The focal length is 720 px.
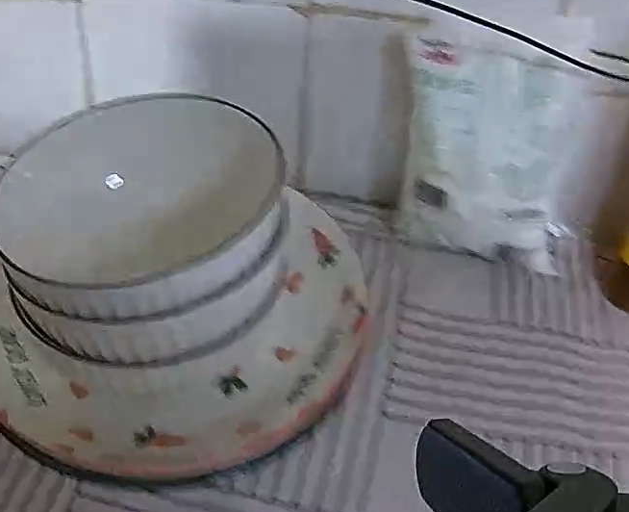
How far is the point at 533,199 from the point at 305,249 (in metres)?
0.138

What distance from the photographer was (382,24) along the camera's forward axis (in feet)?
1.359

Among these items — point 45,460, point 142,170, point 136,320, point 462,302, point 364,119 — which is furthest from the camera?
point 364,119

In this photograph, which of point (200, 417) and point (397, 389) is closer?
point (200, 417)

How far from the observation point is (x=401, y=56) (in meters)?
0.425

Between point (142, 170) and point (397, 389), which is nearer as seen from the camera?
point (142, 170)

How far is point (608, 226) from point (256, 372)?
0.277m

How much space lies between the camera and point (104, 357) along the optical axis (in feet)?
0.863

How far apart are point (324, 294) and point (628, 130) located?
0.754 ft

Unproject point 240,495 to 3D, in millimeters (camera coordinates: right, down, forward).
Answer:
(-32, 109, 313)

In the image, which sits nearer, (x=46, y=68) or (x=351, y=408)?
(x=351, y=408)

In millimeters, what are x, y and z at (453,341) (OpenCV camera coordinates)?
(78, 47, 394)

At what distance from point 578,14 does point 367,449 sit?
272 millimetres

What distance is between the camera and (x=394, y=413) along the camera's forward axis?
35.5 centimetres

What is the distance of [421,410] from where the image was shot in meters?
0.358

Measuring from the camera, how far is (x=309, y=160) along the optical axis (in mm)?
485

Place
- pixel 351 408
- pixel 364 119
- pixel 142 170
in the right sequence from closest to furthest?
pixel 142 170, pixel 351 408, pixel 364 119

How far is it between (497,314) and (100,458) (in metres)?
0.241

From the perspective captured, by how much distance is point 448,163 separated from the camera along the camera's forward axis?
15.75 inches

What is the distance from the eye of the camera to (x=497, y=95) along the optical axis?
0.386 meters

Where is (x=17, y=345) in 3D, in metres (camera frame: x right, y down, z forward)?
(-0.145, 0.045, 0.330)

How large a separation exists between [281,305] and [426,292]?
10.0 centimetres

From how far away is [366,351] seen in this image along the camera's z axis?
0.384m
